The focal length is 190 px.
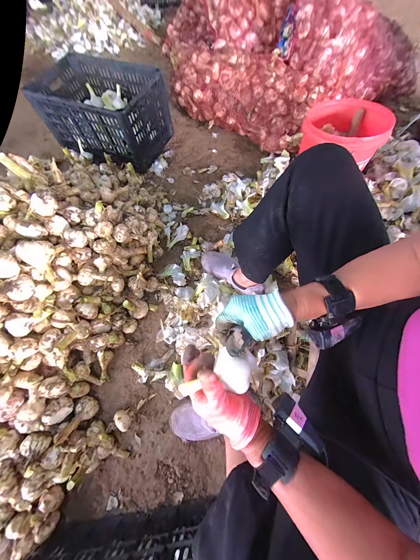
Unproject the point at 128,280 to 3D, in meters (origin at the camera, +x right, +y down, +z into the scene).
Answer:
(-0.253, 0.001, 0.598)

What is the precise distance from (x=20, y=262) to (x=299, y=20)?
123.6 cm

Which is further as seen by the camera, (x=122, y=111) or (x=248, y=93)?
(x=248, y=93)

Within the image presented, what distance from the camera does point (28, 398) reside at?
45.6 cm

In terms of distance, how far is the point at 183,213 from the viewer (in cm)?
75.9

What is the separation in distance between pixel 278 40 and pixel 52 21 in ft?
4.950

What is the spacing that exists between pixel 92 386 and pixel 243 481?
475 mm

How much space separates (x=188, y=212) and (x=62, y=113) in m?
0.588

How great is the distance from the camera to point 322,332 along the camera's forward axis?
0.876ft

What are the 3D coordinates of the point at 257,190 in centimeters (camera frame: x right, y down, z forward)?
(17.5, -33.1, 71.8)

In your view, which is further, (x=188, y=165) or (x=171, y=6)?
(x=171, y=6)

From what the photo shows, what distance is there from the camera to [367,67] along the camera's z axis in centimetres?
85.8

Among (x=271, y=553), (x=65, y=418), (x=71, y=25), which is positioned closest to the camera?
(x=271, y=553)

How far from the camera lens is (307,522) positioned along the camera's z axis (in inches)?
7.90

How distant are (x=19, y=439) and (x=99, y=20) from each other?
2088 millimetres

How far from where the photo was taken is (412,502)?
0.702 ft

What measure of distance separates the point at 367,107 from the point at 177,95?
76.4 cm

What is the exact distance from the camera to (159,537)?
1.327 feet

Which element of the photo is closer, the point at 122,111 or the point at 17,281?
the point at 17,281

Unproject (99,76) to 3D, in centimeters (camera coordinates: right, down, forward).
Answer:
(-46.4, -85.8, 81.4)

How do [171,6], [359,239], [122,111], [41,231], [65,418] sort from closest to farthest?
[359,239] < [41,231] < [65,418] < [122,111] < [171,6]

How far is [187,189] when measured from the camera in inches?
31.97

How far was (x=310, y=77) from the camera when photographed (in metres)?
0.796
